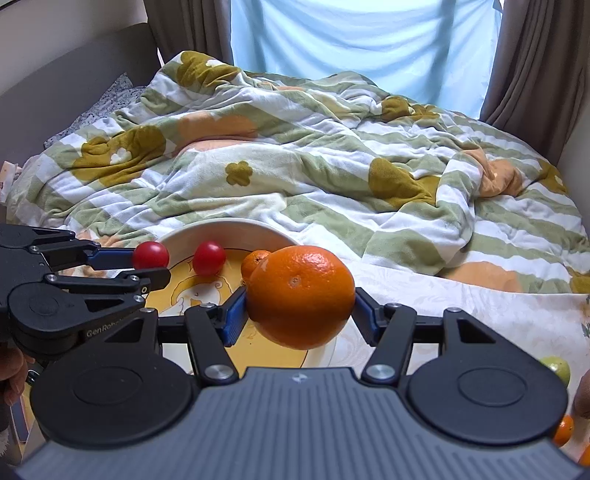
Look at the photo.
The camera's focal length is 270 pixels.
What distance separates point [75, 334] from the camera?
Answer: I'd estimate 9 centimeters.
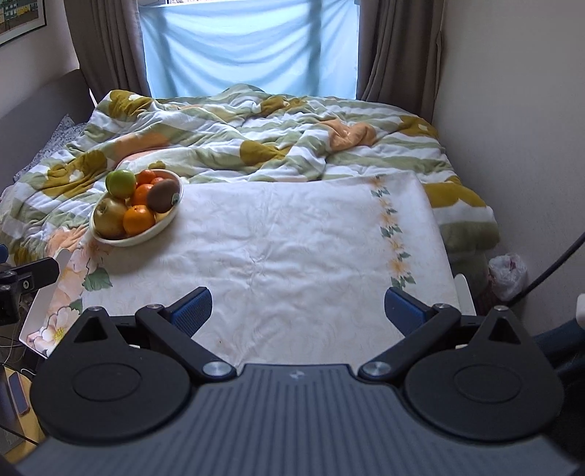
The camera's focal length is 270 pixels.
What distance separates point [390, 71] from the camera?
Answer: I'd estimate 120 centimeters.
